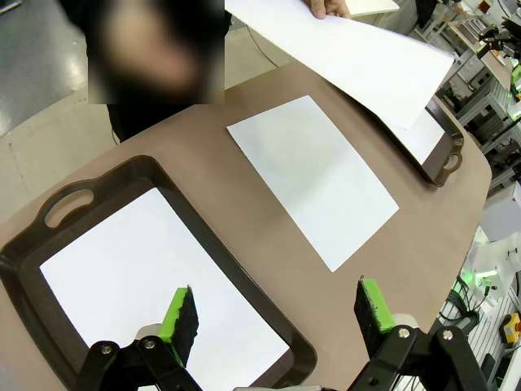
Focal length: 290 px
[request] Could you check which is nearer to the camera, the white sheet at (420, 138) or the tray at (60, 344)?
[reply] The tray.
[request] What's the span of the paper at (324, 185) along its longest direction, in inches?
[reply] Roughly 11.6 inches.
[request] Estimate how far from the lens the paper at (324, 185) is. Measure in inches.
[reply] Roughly 19.7 inches.
